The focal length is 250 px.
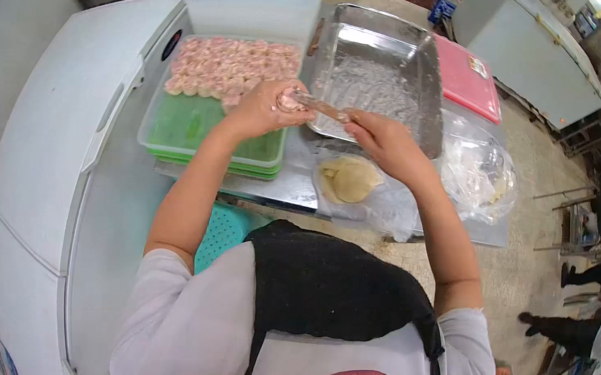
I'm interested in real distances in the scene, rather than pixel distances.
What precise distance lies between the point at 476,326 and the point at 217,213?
0.730 m

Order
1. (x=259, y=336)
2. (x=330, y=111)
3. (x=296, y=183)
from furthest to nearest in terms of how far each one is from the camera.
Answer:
1. (x=296, y=183)
2. (x=330, y=111)
3. (x=259, y=336)

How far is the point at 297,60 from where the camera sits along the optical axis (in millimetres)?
477

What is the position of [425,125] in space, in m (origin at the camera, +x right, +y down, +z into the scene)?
(0.326, -0.163, 0.577)

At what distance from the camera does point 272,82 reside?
0.990 ft

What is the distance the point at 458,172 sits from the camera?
0.492 metres

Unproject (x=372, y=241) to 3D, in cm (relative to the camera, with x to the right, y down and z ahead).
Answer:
(41.6, 30.8, 137.0)

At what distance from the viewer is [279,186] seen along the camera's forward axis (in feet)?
1.818

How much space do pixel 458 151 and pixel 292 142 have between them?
39.9cm

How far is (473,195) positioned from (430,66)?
0.391 m

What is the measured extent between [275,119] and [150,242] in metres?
0.247

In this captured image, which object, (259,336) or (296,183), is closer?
(259,336)

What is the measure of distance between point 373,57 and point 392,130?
466 mm

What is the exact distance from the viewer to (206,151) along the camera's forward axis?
31.6 centimetres

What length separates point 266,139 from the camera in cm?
48.1

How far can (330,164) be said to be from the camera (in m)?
0.558

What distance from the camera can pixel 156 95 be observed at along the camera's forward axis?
0.444m

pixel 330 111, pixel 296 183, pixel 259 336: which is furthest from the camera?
pixel 296 183

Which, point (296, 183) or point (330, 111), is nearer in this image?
point (330, 111)

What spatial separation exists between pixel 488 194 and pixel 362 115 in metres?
0.454

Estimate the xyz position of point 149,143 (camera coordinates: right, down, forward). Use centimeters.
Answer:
(-31.9, -9.5, 45.4)

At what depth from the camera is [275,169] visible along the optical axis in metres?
0.464
